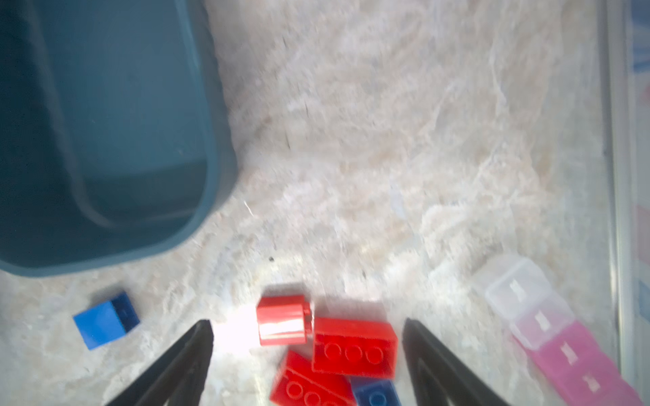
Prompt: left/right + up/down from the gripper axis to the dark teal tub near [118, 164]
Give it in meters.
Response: Move 0.153 m to the left and 0.030 m up.

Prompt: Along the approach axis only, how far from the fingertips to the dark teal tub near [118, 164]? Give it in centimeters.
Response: Something like 12.1 cm.

